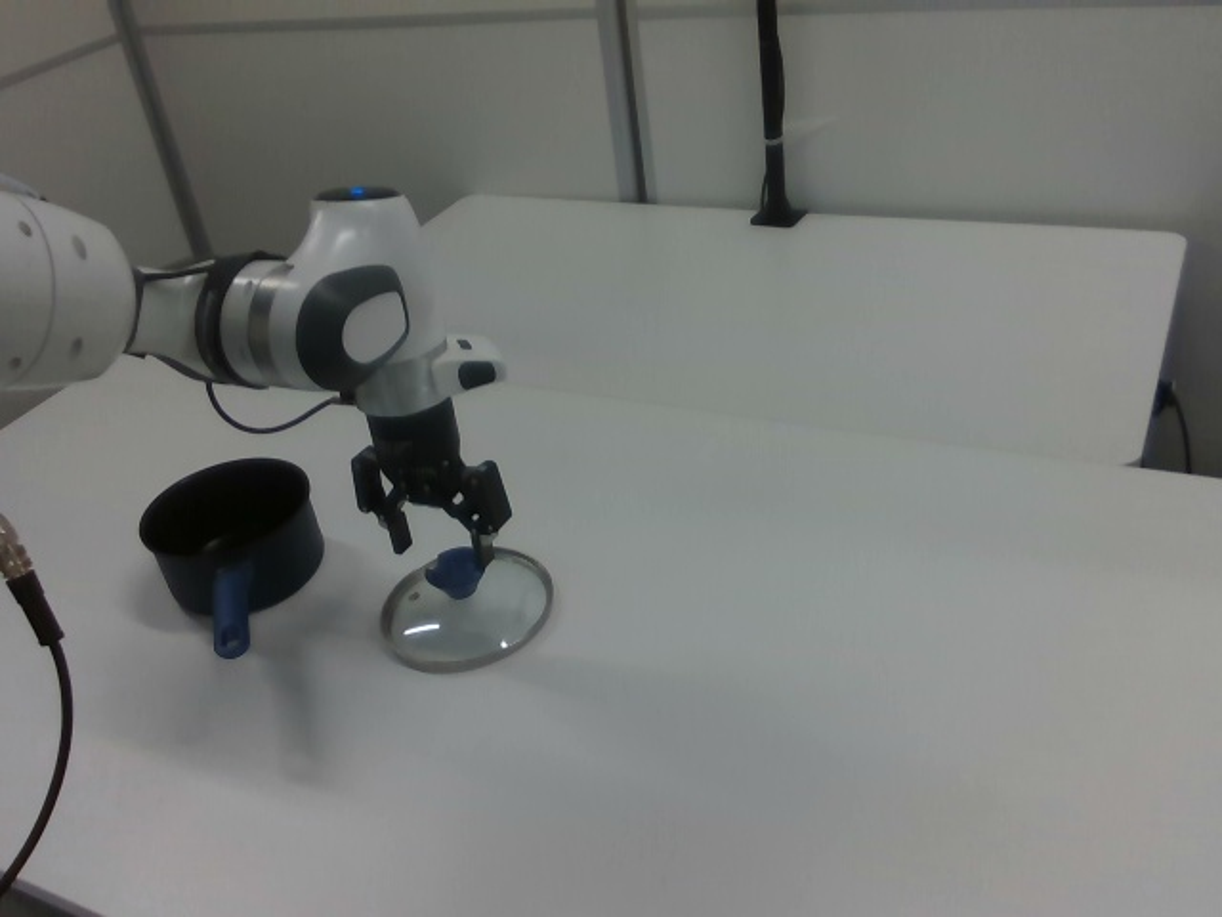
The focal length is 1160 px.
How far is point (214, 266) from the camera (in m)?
0.88
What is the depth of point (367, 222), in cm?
87.9
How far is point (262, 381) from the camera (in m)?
0.88
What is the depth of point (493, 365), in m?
0.98
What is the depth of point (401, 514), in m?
1.08
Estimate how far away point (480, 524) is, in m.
1.02
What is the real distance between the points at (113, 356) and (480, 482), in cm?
37.0
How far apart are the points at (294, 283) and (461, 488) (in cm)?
27.0
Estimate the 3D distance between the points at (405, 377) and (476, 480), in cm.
11.1
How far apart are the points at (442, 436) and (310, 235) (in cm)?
20.6
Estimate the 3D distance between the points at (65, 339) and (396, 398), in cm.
33.6
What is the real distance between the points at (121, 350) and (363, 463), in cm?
37.3
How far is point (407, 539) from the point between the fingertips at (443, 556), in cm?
4.4
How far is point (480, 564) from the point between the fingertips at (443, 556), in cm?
4.9
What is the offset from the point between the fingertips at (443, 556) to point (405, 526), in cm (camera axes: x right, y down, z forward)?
-3.8, -2.8, 1.4
